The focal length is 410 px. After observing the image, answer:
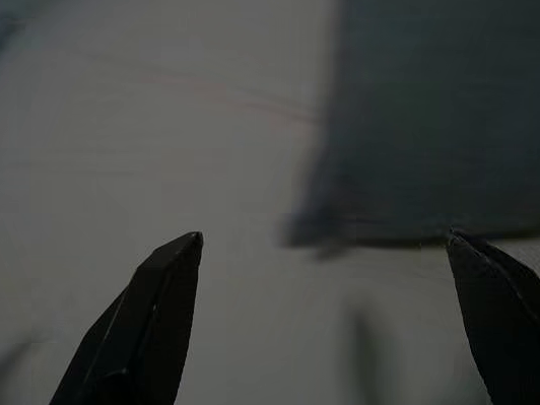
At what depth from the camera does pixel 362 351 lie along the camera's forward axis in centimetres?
18.0

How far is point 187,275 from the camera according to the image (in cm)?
9.9

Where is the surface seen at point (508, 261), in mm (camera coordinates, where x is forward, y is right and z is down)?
(85, 51, 13)

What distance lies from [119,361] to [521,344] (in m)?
0.071

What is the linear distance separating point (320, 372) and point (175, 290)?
0.117 metres

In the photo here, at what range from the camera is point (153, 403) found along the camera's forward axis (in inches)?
3.01

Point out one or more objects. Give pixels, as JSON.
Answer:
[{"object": "pillow", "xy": [473, 94]}]

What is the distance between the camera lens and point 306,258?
0.204 m

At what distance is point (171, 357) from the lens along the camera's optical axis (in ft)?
0.284

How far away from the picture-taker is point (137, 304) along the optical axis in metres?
0.079

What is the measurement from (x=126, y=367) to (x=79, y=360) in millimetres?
12

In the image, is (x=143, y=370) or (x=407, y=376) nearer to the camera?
(x=143, y=370)

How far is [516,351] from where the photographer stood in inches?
3.03

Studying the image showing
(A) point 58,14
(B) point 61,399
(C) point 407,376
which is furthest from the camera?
(A) point 58,14

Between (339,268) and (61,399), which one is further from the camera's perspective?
(339,268)

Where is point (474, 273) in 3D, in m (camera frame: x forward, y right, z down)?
(0.095, 0.048, 0.017)

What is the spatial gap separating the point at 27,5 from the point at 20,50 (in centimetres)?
14.4

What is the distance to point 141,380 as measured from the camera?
0.069 meters
